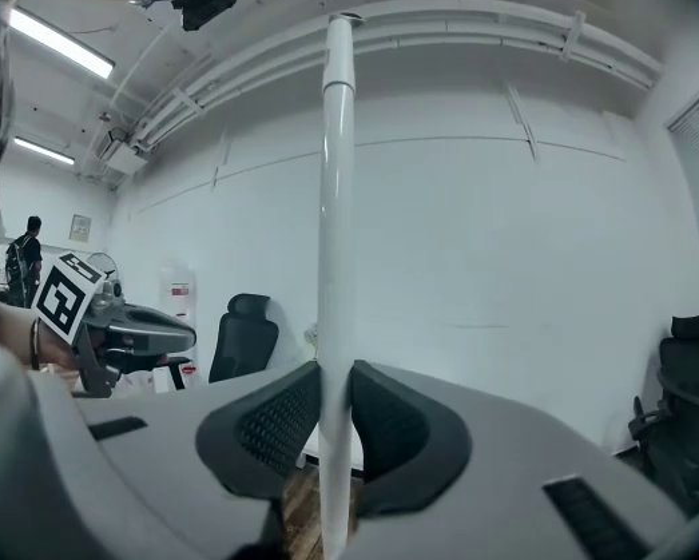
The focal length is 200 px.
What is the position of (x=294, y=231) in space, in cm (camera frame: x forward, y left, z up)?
(122.2, 34.6, 30.3)

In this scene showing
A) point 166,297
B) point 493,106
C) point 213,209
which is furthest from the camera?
point 213,209

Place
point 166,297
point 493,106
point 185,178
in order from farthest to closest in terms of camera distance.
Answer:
1. point 185,178
2. point 166,297
3. point 493,106

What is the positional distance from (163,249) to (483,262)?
2.878 meters

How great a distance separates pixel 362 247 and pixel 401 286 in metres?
0.295

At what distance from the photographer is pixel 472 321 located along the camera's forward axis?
904 mm

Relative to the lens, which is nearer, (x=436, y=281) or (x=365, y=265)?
(x=436, y=281)

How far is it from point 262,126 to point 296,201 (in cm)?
93.7

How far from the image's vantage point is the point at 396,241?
103.9 cm

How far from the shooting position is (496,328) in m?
0.864

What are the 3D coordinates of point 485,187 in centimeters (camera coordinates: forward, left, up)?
(90.0, -72.7, 47.7)

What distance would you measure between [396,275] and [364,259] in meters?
0.193

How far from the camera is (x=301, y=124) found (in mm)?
1278

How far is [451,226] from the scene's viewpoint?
3.131 feet

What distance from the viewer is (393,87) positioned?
3.572 ft

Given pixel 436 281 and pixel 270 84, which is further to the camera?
pixel 270 84

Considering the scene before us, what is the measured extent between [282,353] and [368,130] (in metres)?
1.542

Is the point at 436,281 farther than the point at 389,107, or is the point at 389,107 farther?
the point at 389,107

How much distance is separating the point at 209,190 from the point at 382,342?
6.395 ft

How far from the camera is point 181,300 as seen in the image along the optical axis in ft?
4.544

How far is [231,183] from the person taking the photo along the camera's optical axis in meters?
1.444

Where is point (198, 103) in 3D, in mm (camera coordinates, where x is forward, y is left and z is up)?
(1108, 1295, 1515)

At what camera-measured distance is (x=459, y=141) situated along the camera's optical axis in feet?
3.102
